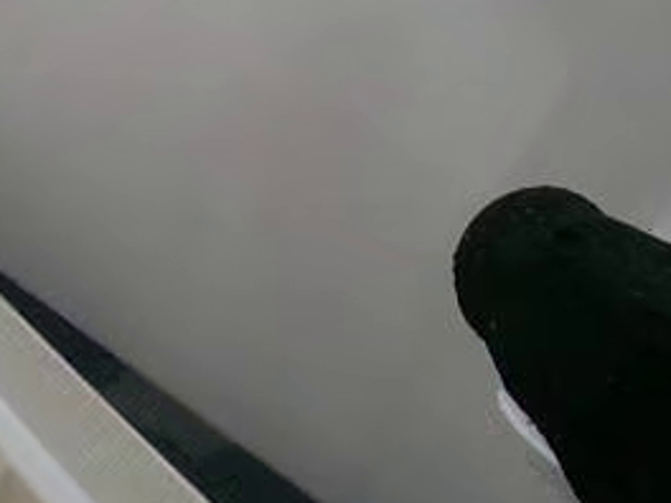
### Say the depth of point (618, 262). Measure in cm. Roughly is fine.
Around 9 centimetres

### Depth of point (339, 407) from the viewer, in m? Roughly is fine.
Around 0.44 metres

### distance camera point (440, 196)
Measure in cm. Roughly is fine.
Around 42 centimetres

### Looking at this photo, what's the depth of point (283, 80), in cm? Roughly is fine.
Around 44 centimetres

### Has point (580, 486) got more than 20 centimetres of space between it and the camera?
No

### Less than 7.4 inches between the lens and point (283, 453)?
No

